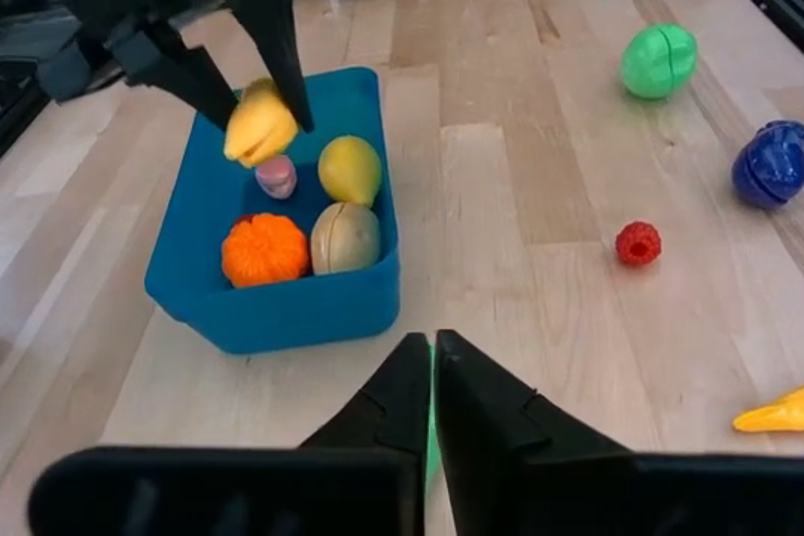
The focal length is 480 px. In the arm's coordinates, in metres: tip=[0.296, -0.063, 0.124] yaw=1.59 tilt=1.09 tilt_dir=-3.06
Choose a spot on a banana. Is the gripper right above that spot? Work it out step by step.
Banana: at (262, 125)
Going straight down, the gripper lands at: (437, 523)
Error right in the image ≈ -0.073 m
Error up in the image ≈ 0.167 m
Image right, in the arm's axes = (cos(yaw), sin(yaw)) = (cos(1.59), sin(1.59)) = (-0.019, 1.000)
Image up, in the arm's axes = (-sin(yaw), cos(yaw)) = (-1.000, -0.019)
Move = error right × image right + error up × image up = -0.073 × (-0.019, 1.000) + 0.167 × (-1.000, -0.019) = (-0.166, -0.076) m
Target = tip + move = (0.296, -0.063) + (-0.166, -0.076) = (0.130, -0.139) m
Length of the move = √((-0.166)² + (-0.076)²) = 0.183 m
Lined up (within 0.02 m)? 0.183 ≥ 0.02, so no
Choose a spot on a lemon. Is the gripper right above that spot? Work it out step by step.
Lemon: at (349, 163)
Going straight down, the gripper lands at: (437, 523)
Error right in the image ≈ -0.037 m
Error up in the image ≈ 0.204 m
Image right, in the arm's axes = (cos(yaw), sin(yaw)) = (cos(1.59), sin(1.59)) = (-0.019, 1.000)
Image up, in the arm's axes = (-sin(yaw), cos(yaw)) = (-1.000, -0.019)
Move = error right × image right + error up × image up = -0.037 × (-0.019, 1.000) + 0.204 × (-1.000, -0.019) = (-0.203, -0.041) m
Target = tip + move = (0.296, -0.063) + (-0.203, -0.041) = (0.093, -0.104) m
Length of the move = √((-0.203)² + (-0.041)²) = 0.207 m
Lined up (within 0.02 m)? 0.207 ≥ 0.02, so no
